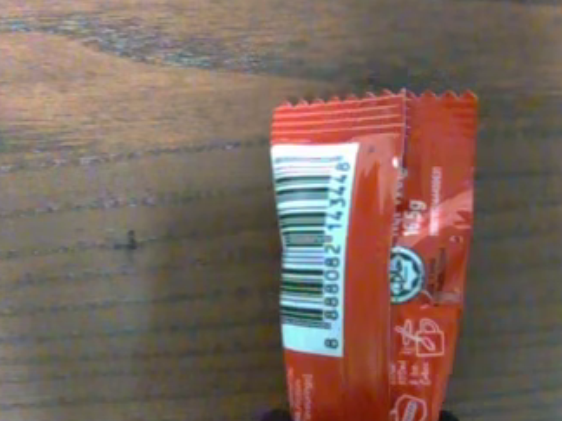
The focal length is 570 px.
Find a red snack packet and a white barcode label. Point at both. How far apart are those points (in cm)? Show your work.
Red snack packet: at (370, 300), depth ≈ 8.1 cm
White barcode label: at (311, 167), depth ≈ 8.5 cm
Offset in the image plane ≈ 2.2 cm
Depth offset = 8.5 − 8.1 = 0.4 cm
Total distance = √(offset in the image plane² + depth offset²) = √(2.2² + 0.4²) = 2.2 cm
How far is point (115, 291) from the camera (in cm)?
9.6
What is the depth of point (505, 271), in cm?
9.9
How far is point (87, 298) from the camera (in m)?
0.096
